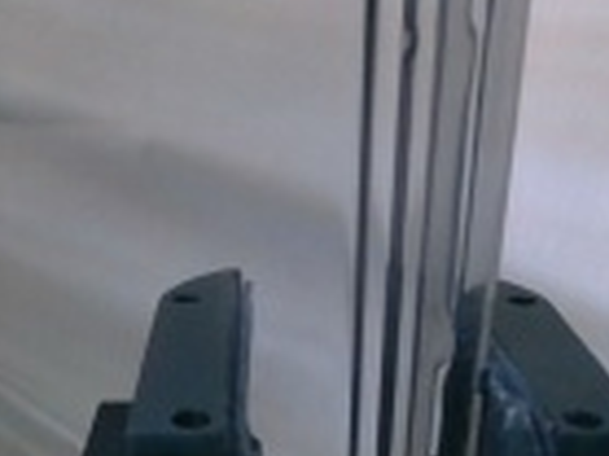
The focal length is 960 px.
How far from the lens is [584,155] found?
19.5cm

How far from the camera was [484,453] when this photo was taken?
89 millimetres

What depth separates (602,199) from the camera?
0.618 ft

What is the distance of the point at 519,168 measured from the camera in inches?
7.88

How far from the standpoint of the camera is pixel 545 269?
0.610 feet

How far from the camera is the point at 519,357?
3.47 inches

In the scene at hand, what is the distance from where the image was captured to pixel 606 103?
0.652 feet

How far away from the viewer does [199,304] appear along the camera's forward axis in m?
0.095
